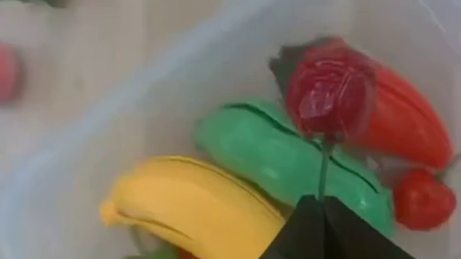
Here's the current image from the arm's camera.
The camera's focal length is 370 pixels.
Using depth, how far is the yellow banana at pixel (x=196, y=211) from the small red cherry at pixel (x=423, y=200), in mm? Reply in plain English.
That's roughly 86 millimetres.

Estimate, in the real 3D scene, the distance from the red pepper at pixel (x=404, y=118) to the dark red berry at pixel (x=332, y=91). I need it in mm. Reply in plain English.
Estimated: 32 millimetres.

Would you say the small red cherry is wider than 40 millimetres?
no

